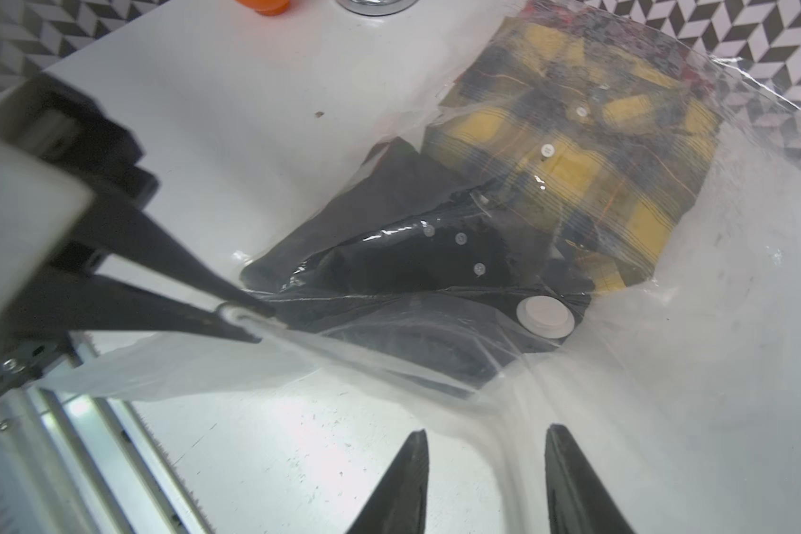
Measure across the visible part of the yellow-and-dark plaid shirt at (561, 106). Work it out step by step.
Physical span ≈ 30.4 cm
Edge pixels: (487, 47), (689, 208)
Span in the image = sqrt((689 - 487)^2 + (208 - 47)^2) = 258 px
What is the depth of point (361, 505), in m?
0.273
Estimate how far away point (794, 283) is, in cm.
36.1
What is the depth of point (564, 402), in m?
0.300
